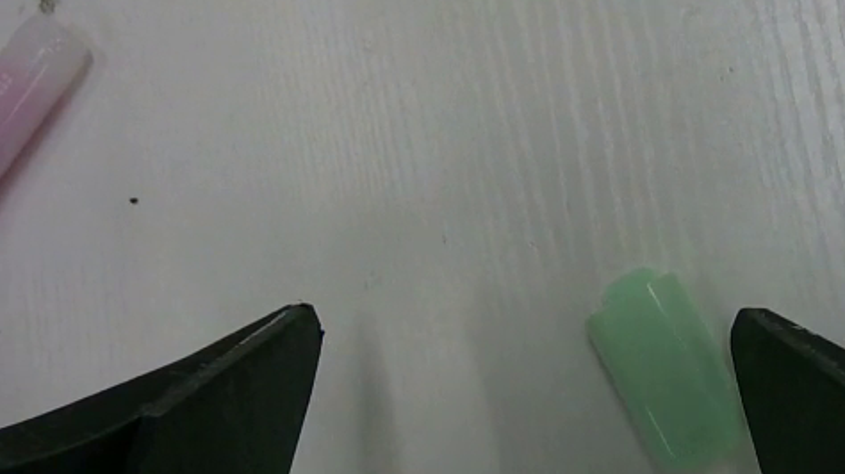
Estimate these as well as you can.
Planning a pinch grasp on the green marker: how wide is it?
2.5 centimetres
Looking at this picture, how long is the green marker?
It's about 4.8 centimetres long.
